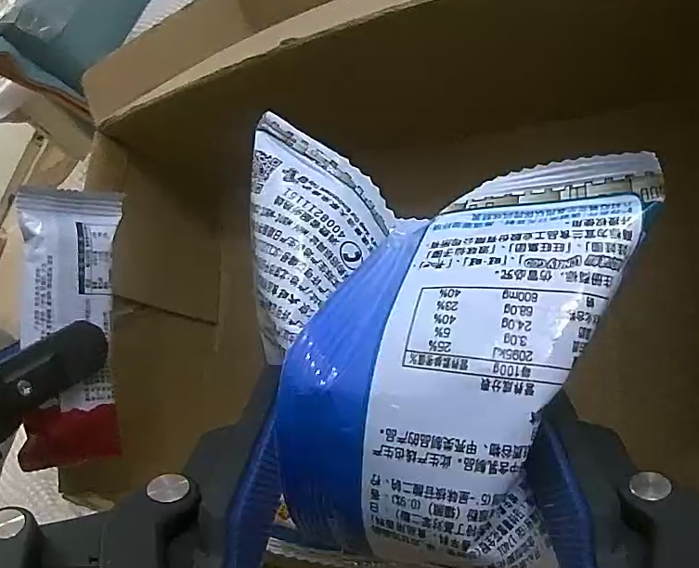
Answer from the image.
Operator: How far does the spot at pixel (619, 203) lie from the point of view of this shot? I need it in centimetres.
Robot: Roughly 9.7 centimetres from the viewpoint.
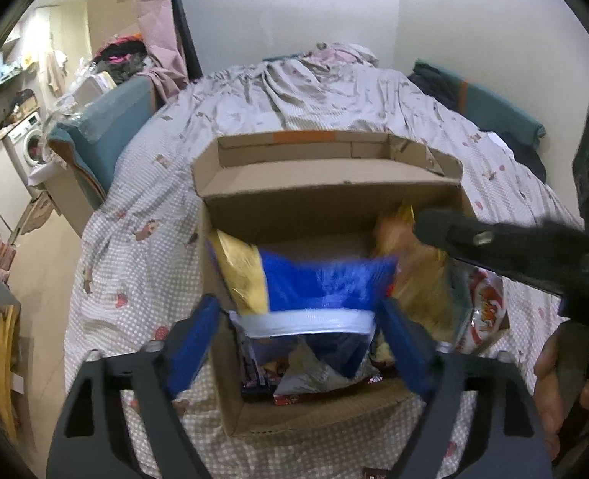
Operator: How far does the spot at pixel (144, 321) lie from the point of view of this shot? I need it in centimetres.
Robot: Roughly 23.4 centimetres from the viewpoint.
